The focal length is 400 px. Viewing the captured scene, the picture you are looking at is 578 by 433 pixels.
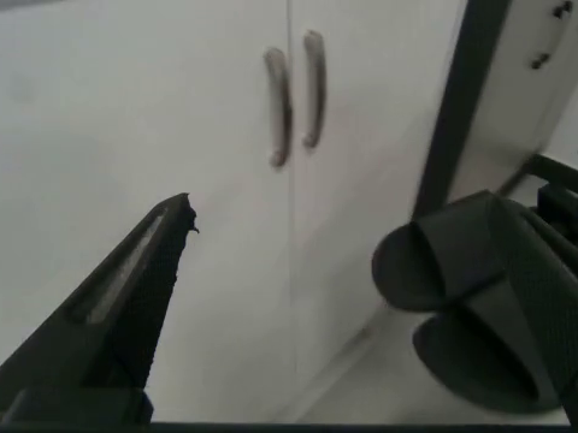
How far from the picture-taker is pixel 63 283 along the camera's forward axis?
23.9 cm

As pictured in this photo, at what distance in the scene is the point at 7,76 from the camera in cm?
18.2

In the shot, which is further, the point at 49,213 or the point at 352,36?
the point at 352,36

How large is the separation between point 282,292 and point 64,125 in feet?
0.953

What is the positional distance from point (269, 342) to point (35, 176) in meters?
0.329

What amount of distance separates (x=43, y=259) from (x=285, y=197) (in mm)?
206

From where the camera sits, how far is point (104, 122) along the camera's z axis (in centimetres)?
22.2

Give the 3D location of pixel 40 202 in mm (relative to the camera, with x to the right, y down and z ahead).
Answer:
(-132, -7, 212)

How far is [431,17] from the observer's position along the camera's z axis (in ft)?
1.490

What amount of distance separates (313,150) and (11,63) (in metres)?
0.247

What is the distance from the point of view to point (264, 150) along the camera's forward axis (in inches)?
12.89

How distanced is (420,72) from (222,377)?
0.431 metres

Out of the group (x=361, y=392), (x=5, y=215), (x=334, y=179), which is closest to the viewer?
(x=5, y=215)

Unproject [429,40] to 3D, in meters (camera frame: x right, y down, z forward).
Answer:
(0.172, -0.216, 0.469)

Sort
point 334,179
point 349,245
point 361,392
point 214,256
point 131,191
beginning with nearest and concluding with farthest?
point 131,191
point 214,256
point 334,179
point 349,245
point 361,392

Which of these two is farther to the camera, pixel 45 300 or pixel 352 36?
pixel 352 36

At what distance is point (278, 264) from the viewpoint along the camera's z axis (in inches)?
16.23

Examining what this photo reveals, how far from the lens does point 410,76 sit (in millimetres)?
466

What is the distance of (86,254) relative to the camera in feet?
0.799

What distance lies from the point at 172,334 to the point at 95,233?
0.419 feet

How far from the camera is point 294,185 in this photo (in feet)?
1.233

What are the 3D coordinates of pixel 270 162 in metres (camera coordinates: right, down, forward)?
(-0.016, -0.046, 0.337)

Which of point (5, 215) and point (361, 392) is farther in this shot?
point (361, 392)
